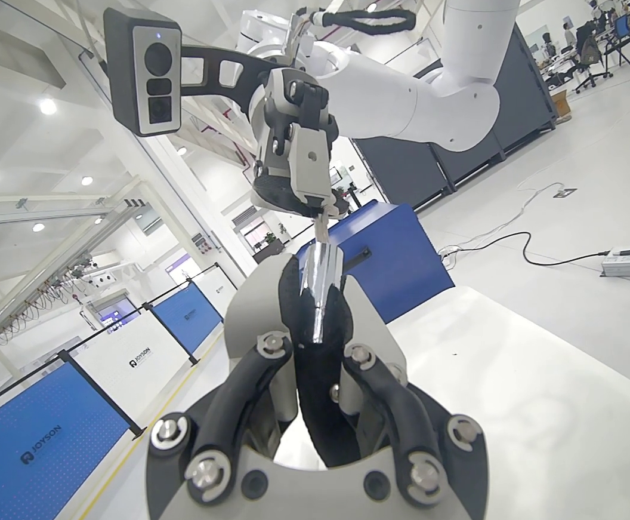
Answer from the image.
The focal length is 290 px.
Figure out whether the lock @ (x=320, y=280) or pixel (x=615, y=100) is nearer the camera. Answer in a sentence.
The lock @ (x=320, y=280) is nearer.
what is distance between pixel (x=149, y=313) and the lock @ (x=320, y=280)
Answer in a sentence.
I'd say 15.8 ft.
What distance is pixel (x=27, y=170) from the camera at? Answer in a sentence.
It's 15.6 ft away.
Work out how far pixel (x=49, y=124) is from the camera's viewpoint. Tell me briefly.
Around 14.8 ft.
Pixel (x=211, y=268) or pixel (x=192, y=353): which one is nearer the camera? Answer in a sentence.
Pixel (x=192, y=353) is closer to the camera.
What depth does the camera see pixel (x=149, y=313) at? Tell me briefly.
Depth: 13.7 ft.
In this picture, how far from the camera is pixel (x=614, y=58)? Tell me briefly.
About 16.0 ft from the camera.
